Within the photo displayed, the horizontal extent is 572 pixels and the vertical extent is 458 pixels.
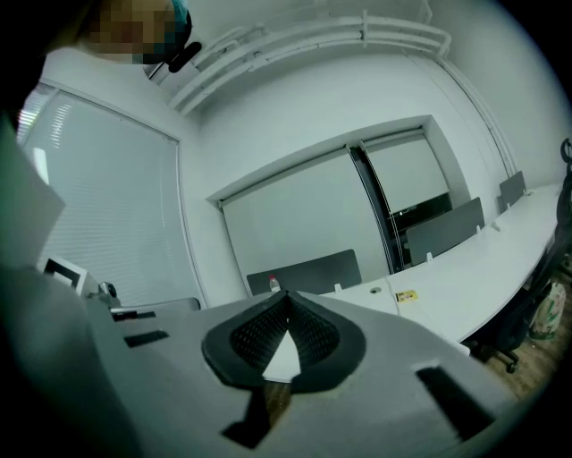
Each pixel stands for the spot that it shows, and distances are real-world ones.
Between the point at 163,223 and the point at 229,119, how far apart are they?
1194mm

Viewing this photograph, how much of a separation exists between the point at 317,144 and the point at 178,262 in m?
1.324

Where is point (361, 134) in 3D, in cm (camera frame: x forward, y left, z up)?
(84.0, -57.1, 70.8)

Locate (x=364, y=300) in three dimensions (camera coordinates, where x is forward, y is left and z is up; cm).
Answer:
(60.1, -40.6, -39.0)

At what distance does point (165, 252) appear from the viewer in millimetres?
732

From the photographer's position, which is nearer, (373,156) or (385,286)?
(385,286)

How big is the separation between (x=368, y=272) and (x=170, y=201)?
64.13 inches

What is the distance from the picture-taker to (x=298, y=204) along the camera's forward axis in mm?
1059

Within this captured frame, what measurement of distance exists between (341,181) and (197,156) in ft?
4.733

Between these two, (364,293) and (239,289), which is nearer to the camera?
(364,293)

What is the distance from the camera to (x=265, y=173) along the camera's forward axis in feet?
3.520

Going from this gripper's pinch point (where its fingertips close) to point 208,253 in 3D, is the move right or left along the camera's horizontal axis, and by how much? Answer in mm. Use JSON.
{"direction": "left", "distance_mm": 643}

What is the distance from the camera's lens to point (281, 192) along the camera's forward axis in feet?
3.609

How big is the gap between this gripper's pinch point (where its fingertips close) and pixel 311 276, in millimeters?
802

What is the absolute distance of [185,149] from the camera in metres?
1.043

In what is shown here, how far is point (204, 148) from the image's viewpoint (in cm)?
120.8

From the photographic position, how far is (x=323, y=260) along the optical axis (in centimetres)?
81.6

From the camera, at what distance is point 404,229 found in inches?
34.78

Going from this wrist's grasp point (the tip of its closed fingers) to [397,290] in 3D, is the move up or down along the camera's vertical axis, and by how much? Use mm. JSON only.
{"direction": "down", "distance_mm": 279}

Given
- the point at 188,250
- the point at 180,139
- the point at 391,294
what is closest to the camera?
the point at 391,294

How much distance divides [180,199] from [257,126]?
2.990 feet

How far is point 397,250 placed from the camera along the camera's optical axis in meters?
0.895

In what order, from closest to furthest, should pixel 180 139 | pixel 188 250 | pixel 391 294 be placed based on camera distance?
pixel 391 294 < pixel 188 250 < pixel 180 139

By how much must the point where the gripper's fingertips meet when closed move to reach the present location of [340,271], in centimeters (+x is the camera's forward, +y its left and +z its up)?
(67.9, -33.7, -23.0)

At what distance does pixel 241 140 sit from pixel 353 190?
1.045 meters

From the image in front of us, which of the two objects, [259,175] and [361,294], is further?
[259,175]

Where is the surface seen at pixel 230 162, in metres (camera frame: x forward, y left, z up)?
(1.081, 0.511, 0.572)
